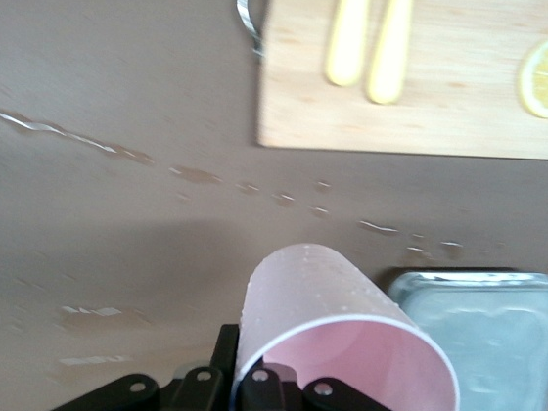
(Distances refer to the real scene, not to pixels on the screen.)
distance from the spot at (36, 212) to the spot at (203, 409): 25.0cm.
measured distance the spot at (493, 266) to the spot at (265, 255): 20.5cm.
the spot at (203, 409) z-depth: 9.6cm.
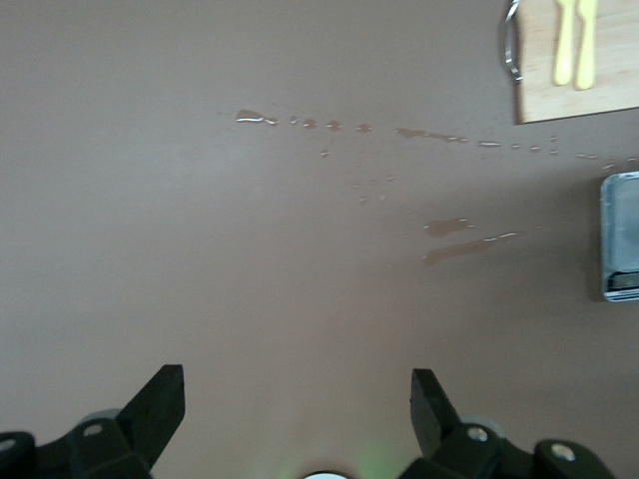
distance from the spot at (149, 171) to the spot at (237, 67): 21.4cm.
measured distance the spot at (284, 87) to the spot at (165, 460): 69.3cm.
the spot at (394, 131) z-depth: 59.6cm.
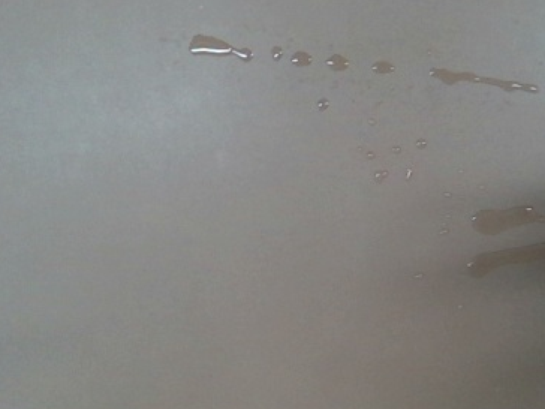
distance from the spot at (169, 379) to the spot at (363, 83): 39.1cm.
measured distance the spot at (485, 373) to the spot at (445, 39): 36.5cm.
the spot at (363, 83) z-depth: 59.7cm.
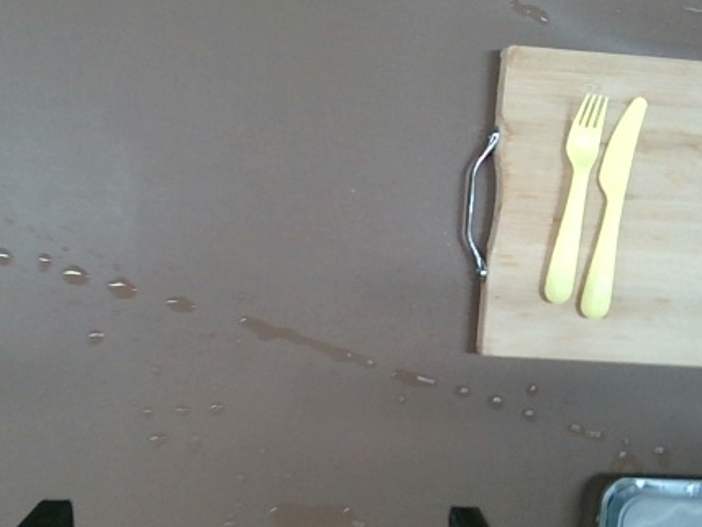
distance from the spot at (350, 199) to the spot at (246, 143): 9.1cm.
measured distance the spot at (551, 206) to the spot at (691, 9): 19.6cm.
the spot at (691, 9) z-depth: 53.6cm.
